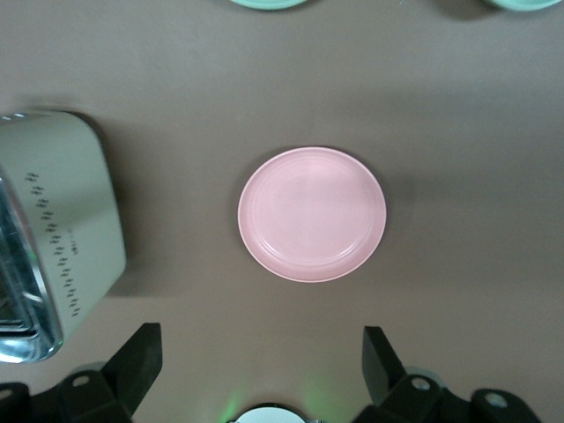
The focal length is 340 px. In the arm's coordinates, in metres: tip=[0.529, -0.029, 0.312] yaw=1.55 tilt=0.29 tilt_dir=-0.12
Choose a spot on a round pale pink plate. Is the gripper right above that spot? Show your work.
Round pale pink plate: pixel (312, 204)
Spot straight below the gripper: (283, 176)
Offset right in the image ≈ 0.040 m
Offset up in the image ≈ -0.041 m
Image right, in the arm's axes = (cos(yaw), sin(yaw)) = (cos(1.55), sin(1.55)) = (0.021, 1.000)
Image up, in the arm's axes = (-sin(yaw), cos(yaw)) = (-1.000, 0.021)
Move = offset right · image right + offset up · image up = 0.040 · (0.021, 1.000) + (-0.041) · (-1.000, 0.021) = (0.042, 0.039) m
New position = tip + move = (0.529, -0.029) + (0.042, 0.039) = (0.571, 0.010) m
Distance to move = √(0.042² + 0.039²) = 0.057 m
Lined up (within 0.02 m)? 0.057 ≥ 0.02, so no
